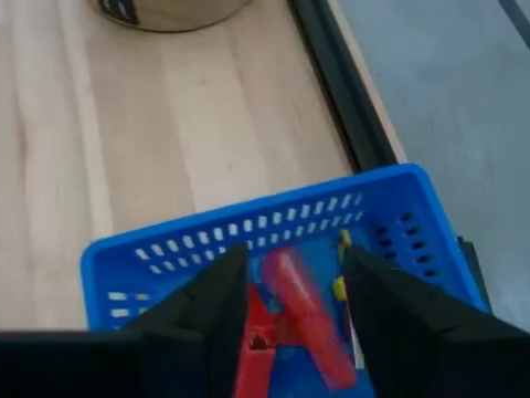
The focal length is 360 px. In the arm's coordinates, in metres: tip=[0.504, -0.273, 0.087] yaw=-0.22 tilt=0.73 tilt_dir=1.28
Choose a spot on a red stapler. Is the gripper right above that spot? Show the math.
Red stapler: at (300, 315)
Where the gripper would land: (277, 291)
Error right in the image ≈ 0.012 m
Error up in the image ≈ -0.013 m
Image right, in the arm's axes = (cos(yaw), sin(yaw)) = (cos(-0.22), sin(-0.22)) = (0.976, -0.218)
Image up, in the arm's axes = (-sin(yaw), cos(yaw)) = (0.218, 0.976)
Move = error right × image right + error up × image up = 0.012 × (0.976, -0.218) + (-0.013) × (0.218, 0.976) = (0.009, -0.015) m
New position = tip + move = (0.504, -0.273) + (0.009, -0.015) = (0.513, -0.288) m
Length of the move = √(0.009² + (-0.015)²) = 0.017 m
Lined up (within 0.02 m)? 0.017 < 0.02, so yes
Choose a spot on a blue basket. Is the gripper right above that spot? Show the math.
Blue basket: at (246, 233)
Where the gripper would land: (277, 291)
Error right in the image ≈ -0.016 m
Error up in the image ≈ 0.024 m
Image right, in the arm's axes = (cos(yaw), sin(yaw)) = (cos(-0.22), sin(-0.22)) = (0.976, -0.218)
Image up, in the arm's axes = (-sin(yaw), cos(yaw)) = (0.218, 0.976)
Move = error right × image right + error up × image up = -0.016 × (0.976, -0.218) + 0.024 × (0.218, 0.976) = (-0.010, 0.027) m
New position = tip + move = (0.504, -0.273) + (-0.010, 0.027) = (0.494, -0.246) m
Length of the move = √((-0.010)² + 0.027²) = 0.029 m
Lined up (within 0.02 m)? 0.029 ≥ 0.02, so no
